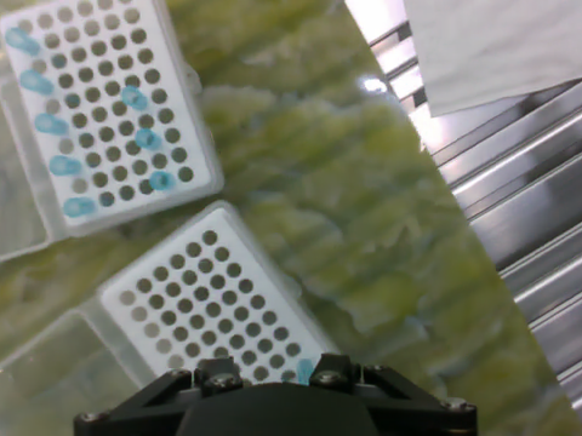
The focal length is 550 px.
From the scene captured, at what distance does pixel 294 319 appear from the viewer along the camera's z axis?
0.931 feet

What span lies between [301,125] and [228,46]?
65mm

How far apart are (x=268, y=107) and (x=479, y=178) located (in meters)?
0.140

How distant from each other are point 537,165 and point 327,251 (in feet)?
0.470

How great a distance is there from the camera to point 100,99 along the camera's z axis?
0.902ft

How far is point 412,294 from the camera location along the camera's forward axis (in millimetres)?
346

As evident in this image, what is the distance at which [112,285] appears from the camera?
0.935ft

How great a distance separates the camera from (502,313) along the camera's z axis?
13.79 inches

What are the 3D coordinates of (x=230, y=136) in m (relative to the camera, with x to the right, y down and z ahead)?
(-0.037, -0.050, 0.336)

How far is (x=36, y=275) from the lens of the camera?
0.335 m

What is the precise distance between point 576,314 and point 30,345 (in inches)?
13.50

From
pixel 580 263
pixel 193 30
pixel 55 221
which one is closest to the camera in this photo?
pixel 55 221

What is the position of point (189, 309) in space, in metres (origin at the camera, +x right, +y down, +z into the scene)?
(-0.052, 0.047, 0.281)

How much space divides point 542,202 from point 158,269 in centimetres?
24.0

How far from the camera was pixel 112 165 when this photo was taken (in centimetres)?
27.8

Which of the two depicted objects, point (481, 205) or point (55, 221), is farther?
point (481, 205)

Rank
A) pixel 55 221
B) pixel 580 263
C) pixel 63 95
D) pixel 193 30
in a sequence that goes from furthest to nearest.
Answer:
pixel 580 263 > pixel 193 30 > pixel 55 221 > pixel 63 95

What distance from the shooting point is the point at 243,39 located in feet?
1.091

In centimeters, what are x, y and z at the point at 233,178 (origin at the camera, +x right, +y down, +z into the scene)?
(-3.6, -2.4, 33.7)

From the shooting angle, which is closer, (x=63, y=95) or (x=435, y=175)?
(x=63, y=95)

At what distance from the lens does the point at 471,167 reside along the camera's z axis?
1.135 ft

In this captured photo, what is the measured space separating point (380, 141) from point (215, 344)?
0.520ft
